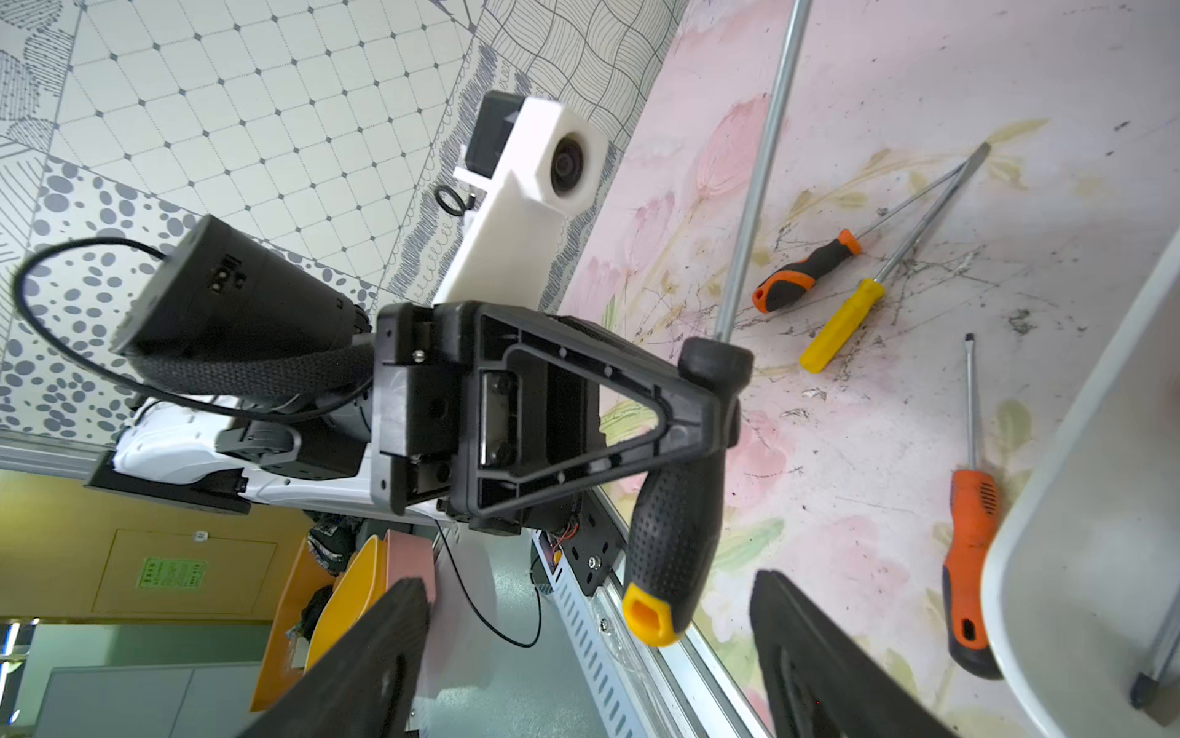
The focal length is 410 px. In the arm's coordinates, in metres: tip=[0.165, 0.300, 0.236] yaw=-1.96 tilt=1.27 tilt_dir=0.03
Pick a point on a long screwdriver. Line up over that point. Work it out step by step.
Long screwdriver: at (677, 511)
Where the gripper would land: (945, 637)
Error right in the picture ≈ 0.006 m, ignoring height (the point only appears left of the landing spot because of the viewpoint)
Error up in the picture ≈ 0.022 m
Picture right, in the arm's axes = (cos(yaw), sin(yaw)) = (cos(-1.96), sin(-1.96)) = (-0.379, -0.925)
Picture up, in the arm's axes = (-sin(yaw), cos(yaw)) = (0.925, -0.379)
Move = error right · picture right + error up · picture up = 0.006 · (-0.379, -0.925) + 0.022 · (0.925, -0.379) = (0.018, -0.014) m
New position = tip + move = (0.165, 0.300) + (0.018, -0.014) = (0.183, 0.286) m
Distance to move = √(0.018² + (-0.014)²) = 0.023 m
Lined up to begin with (within 0.02 m)? 0.023 ≥ 0.02, so no
